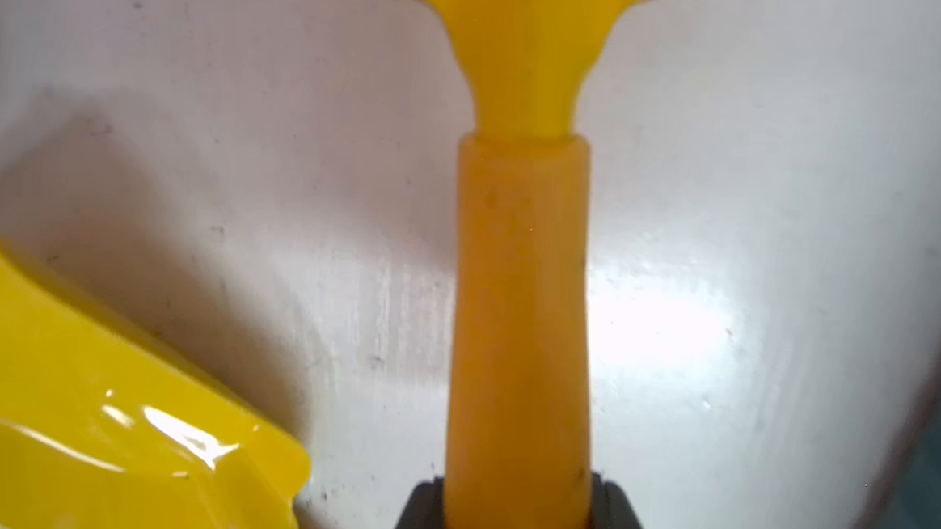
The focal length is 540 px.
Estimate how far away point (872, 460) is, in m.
0.151
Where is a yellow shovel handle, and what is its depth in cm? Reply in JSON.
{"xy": [515, 487], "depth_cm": 7.3}
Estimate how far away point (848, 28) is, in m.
0.106
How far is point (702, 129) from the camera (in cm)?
11.3
